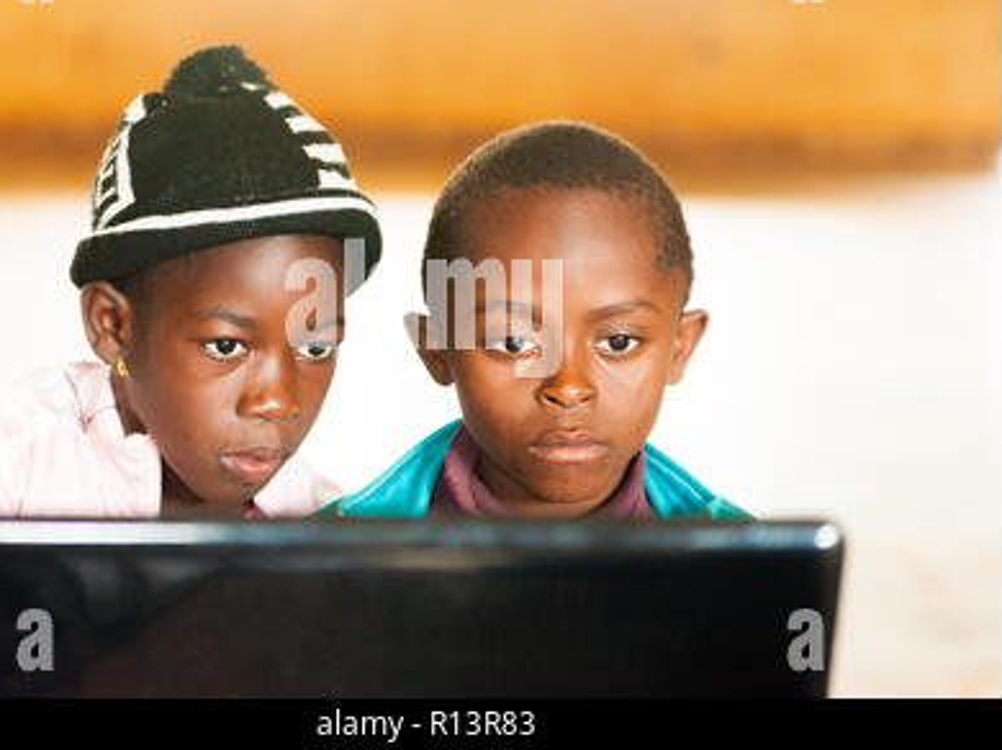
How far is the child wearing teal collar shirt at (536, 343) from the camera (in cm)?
192.8
